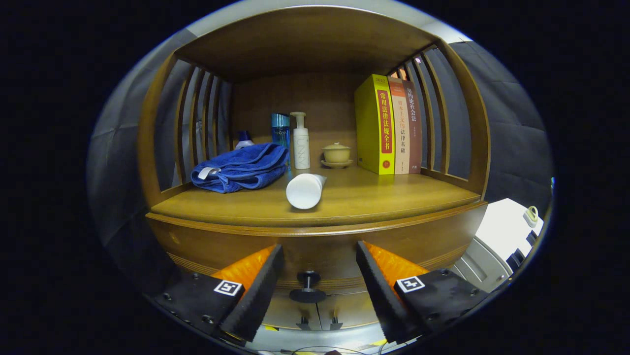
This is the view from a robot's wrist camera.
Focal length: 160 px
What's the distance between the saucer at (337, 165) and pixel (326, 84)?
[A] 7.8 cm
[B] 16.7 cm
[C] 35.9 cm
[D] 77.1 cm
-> C
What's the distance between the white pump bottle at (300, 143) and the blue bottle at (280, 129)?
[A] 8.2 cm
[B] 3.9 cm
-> A
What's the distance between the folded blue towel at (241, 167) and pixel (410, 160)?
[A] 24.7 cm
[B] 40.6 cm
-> B
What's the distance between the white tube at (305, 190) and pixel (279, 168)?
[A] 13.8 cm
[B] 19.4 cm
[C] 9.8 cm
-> B
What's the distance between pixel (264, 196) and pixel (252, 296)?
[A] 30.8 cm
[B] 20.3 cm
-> B
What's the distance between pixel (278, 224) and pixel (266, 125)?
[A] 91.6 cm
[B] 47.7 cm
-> B
